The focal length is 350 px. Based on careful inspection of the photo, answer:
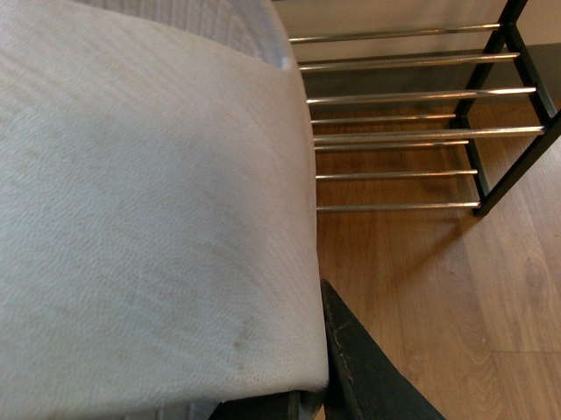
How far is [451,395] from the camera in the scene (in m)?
0.457

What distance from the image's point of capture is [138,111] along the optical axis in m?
0.063

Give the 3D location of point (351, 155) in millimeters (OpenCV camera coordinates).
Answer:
(129, -108, 642)

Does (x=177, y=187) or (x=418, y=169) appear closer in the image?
(x=177, y=187)

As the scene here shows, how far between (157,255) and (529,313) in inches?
23.14

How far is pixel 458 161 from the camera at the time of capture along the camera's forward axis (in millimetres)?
611

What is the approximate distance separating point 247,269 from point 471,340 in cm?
52.9

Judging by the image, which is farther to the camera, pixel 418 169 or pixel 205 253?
pixel 418 169

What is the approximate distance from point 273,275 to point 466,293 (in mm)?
534

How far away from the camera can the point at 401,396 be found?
0.060m

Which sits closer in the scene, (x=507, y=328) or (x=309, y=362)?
(x=309, y=362)

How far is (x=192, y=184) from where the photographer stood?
0.062m

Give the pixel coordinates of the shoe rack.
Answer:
(412,135)

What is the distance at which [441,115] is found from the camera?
24.83 inches

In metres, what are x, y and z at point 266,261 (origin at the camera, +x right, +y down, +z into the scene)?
(-0.003, 0.009, 0.066)

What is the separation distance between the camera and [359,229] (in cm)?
57.3

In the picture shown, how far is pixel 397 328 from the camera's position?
1.638 ft

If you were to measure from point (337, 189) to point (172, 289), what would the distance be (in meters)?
0.570
